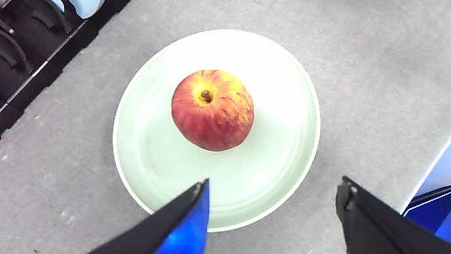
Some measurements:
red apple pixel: 212,108
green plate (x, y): 268,172
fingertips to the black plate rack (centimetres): 40.6
